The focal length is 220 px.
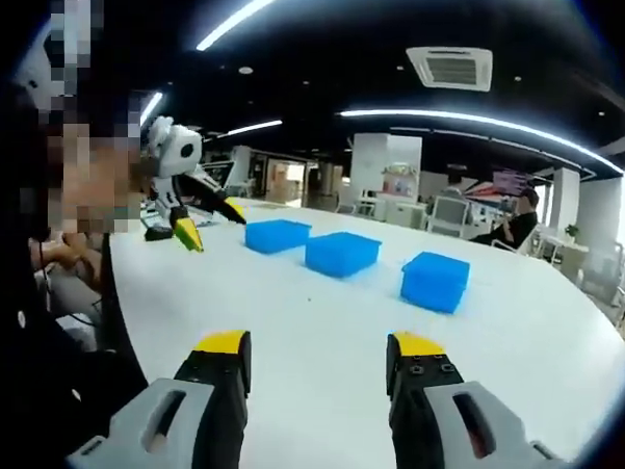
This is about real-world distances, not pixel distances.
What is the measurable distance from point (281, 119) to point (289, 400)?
5.031 metres

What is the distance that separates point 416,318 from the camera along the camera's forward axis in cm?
29.2

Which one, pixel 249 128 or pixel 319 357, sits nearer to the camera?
pixel 319 357

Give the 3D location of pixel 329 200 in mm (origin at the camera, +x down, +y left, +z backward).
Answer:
(-708, -342, -4479)

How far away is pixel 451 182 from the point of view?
7.980 ft

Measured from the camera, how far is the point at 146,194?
0.888 feet

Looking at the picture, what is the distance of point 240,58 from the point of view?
216.8cm

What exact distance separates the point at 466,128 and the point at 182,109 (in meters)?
6.135

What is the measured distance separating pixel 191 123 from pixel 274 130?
2135 millimetres

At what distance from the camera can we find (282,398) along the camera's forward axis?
0.508 feet

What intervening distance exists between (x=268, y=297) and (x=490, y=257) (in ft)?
2.647

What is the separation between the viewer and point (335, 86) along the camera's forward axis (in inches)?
113.01

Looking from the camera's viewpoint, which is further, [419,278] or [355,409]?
[419,278]

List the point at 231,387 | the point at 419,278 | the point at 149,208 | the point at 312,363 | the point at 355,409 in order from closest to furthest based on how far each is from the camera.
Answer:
the point at 231,387, the point at 355,409, the point at 312,363, the point at 419,278, the point at 149,208

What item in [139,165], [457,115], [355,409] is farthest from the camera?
[457,115]

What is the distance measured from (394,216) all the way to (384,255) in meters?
2.784

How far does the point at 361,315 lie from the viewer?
0.995ft

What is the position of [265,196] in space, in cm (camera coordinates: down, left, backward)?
(-84.5, 103.2, -470.6)

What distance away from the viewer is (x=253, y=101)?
3.592 m

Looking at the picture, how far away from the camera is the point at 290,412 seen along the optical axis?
0.460ft

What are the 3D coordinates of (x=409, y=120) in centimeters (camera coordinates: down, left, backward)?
(-233.6, -196.2, -372.1)

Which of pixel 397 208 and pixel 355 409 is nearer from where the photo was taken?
pixel 355 409

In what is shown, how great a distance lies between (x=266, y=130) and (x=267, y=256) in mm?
4686
